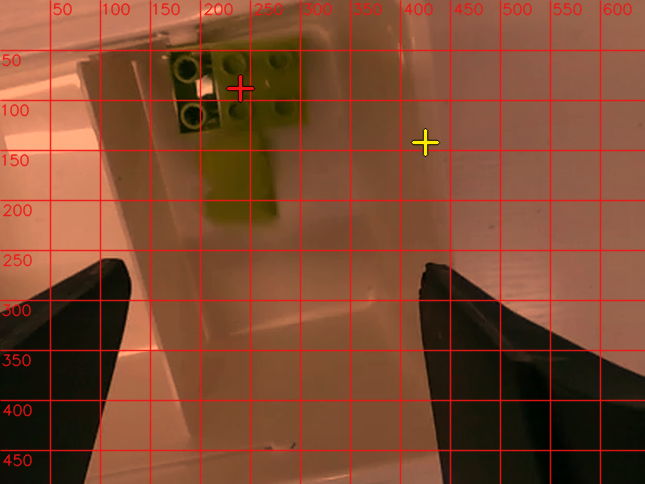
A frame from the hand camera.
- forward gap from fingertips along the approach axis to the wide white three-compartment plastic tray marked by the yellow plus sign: 0.025 meters.
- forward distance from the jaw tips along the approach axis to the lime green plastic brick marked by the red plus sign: 0.086 meters.
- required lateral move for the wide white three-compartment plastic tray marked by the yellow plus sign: Right.
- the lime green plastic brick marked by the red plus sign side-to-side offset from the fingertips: Left: 0.012 meters.
